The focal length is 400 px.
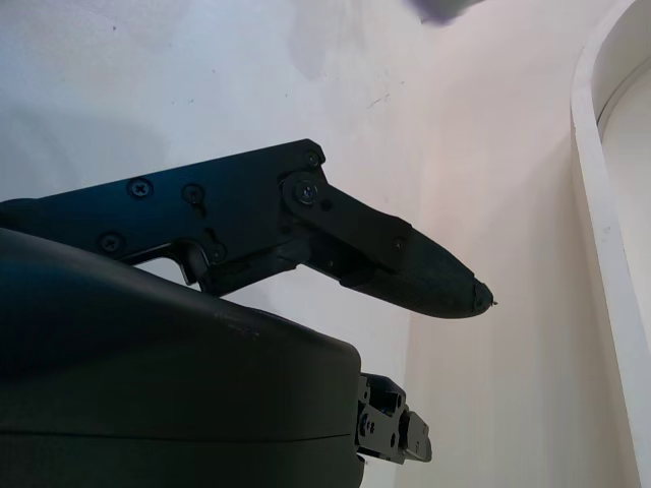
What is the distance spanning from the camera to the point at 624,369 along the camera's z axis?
45.4cm

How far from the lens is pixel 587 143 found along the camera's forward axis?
59.6 centimetres

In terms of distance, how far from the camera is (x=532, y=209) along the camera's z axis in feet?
2.40

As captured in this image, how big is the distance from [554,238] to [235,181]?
728 mm

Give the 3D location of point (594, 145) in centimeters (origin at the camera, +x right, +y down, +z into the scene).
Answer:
(38.9, -14.8, 59.1)

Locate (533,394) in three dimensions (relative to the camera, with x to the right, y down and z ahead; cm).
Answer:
(30.1, 22.6, 59.8)

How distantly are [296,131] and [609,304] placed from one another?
1.437ft

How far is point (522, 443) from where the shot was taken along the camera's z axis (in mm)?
577

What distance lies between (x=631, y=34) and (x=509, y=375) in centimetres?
65.4

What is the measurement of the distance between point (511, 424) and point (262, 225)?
645 millimetres

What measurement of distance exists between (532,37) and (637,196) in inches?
18.12

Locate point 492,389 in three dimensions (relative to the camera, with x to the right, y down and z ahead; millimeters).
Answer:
(251, 229, 628)

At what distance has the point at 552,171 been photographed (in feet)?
2.44

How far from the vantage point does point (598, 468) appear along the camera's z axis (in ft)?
1.71

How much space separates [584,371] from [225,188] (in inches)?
26.07

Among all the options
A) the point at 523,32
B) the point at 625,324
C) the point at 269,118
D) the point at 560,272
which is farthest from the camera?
the point at 523,32

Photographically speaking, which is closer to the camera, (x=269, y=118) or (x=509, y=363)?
(x=269, y=118)

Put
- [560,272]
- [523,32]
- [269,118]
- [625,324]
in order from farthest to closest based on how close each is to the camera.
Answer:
[523,32] > [560,272] > [625,324] > [269,118]

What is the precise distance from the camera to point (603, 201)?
549mm

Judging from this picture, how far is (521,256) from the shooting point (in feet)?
2.30

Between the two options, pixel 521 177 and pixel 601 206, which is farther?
pixel 521 177

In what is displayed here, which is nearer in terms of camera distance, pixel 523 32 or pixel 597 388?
pixel 597 388

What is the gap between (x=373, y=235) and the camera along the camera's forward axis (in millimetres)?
92
